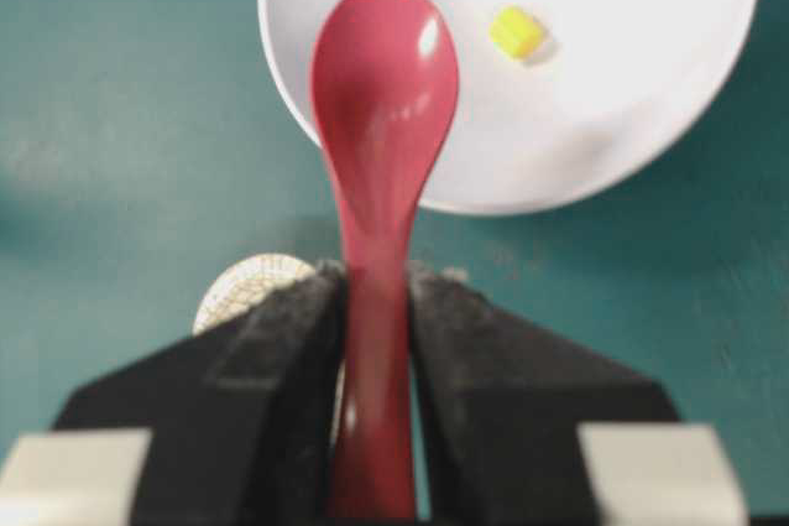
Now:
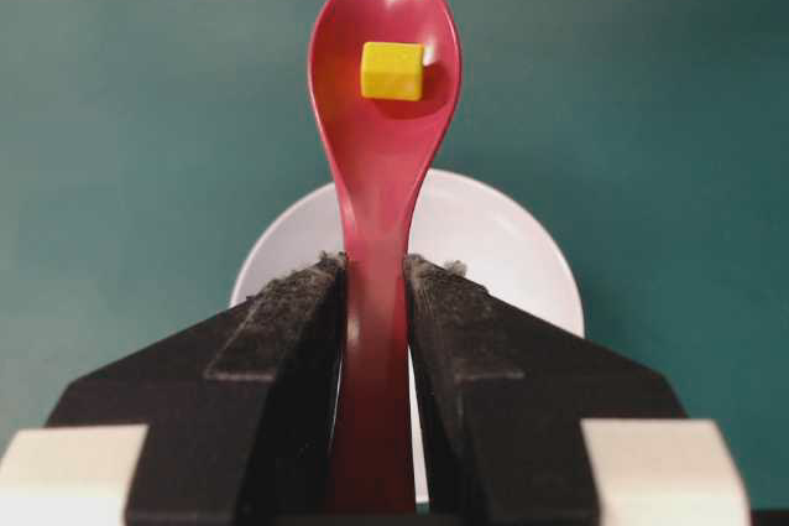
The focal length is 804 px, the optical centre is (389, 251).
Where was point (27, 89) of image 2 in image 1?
out of view
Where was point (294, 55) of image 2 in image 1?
out of view
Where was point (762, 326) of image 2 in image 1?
out of view
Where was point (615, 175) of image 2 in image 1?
out of view
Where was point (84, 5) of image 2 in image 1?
out of view
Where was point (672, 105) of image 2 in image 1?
out of view
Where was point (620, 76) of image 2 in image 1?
out of view
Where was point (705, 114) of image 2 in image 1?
out of view
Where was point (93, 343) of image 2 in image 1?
[140, 41]
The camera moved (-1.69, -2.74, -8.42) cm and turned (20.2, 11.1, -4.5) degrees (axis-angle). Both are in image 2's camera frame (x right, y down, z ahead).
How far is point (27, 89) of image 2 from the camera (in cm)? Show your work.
Match in image 1: out of view, so can't triangulate
Depth by eye ≈ 48.6 cm
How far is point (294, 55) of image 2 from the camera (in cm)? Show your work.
Match in image 1: out of view, so can't triangulate
Depth by eye ≈ 49.4 cm
